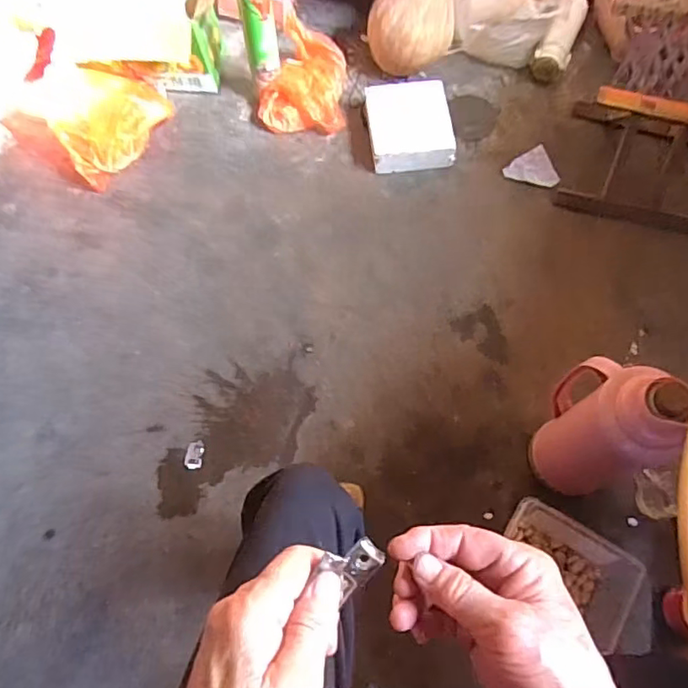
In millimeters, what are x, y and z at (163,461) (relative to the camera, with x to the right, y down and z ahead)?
(-313, 205, 972)

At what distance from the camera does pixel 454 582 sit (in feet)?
0.90

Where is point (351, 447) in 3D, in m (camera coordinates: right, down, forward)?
(0.013, 0.180, 0.968)

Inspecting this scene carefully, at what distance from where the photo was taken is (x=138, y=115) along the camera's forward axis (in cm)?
115.8

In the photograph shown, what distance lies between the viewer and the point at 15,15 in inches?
47.19

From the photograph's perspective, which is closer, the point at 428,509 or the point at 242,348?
the point at 428,509

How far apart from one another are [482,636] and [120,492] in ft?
2.73

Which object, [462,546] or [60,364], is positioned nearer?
[462,546]

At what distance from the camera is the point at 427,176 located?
1.17m

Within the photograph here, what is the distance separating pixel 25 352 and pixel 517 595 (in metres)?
1.03

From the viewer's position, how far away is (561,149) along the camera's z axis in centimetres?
115.3

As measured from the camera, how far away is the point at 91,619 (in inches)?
34.25

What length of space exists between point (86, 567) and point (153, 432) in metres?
0.24

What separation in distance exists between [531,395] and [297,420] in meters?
0.42

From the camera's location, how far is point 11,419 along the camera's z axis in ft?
3.28

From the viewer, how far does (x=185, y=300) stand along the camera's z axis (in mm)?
1096

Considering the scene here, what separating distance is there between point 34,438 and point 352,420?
560mm

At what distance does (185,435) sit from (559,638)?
2.713ft

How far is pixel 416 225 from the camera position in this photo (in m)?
1.11

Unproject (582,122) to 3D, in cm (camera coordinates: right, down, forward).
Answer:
(49.3, -45.5, 118.3)

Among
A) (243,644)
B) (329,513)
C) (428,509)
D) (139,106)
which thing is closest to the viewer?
(243,644)

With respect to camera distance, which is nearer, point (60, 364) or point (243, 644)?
point (243, 644)

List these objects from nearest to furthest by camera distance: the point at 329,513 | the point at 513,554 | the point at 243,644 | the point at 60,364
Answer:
the point at 243,644
the point at 513,554
the point at 329,513
the point at 60,364
